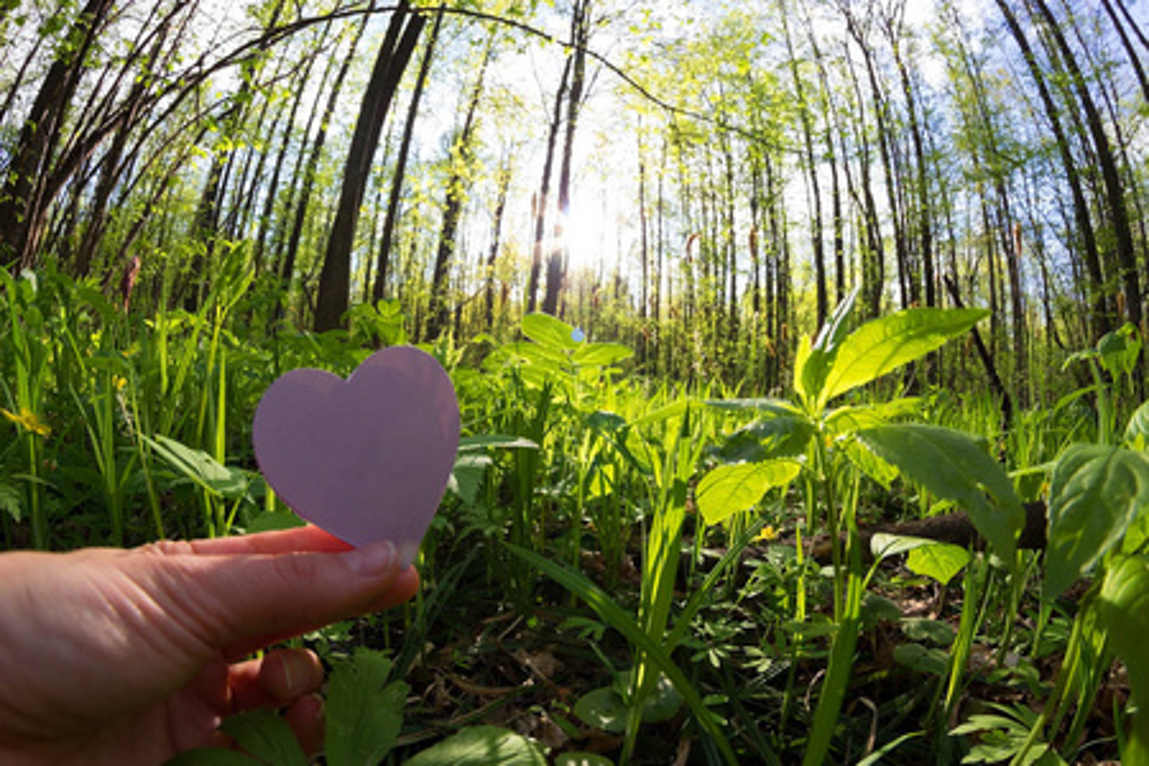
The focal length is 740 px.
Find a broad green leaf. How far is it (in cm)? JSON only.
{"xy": [956, 476], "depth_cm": 34.8}
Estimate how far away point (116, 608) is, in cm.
36.4
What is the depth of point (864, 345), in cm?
43.9
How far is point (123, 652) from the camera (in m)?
0.366
